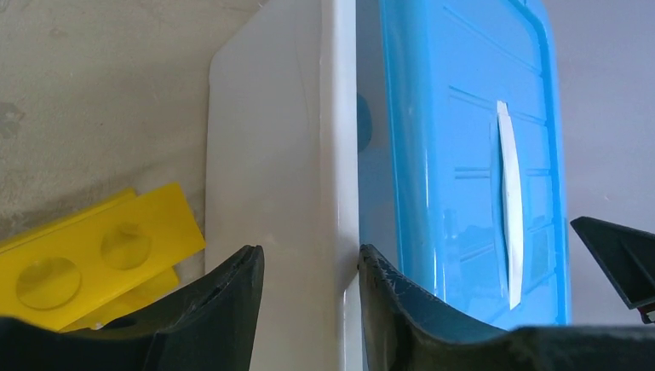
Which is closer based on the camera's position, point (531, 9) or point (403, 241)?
point (403, 241)

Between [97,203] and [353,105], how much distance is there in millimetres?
192

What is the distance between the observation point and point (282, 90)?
0.193m

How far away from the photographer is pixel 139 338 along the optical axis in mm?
53

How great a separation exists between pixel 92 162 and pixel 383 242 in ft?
0.665

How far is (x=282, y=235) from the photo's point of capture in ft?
0.590

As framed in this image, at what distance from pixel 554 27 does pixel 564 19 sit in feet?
0.044

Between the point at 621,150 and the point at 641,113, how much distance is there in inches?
2.09

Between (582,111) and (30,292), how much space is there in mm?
609

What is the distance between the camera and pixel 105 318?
22.7 centimetres

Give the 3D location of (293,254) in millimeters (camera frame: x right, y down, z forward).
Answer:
(-16, 32, 169)

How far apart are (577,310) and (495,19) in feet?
1.989

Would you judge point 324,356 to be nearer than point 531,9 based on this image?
Yes

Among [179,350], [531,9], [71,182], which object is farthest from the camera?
[531,9]

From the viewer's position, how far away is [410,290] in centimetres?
9.5

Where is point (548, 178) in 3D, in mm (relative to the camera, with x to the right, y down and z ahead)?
(181, -6, 297)

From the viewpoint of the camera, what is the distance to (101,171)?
0.247m

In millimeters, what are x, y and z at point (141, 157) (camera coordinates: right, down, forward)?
(-134, -20, 265)

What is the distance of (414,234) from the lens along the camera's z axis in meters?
0.157

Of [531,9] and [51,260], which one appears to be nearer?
[51,260]

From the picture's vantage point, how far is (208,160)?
0.287 m

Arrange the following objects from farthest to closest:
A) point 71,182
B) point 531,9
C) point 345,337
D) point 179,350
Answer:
1. point 531,9
2. point 71,182
3. point 345,337
4. point 179,350

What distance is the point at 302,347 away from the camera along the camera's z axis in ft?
0.516
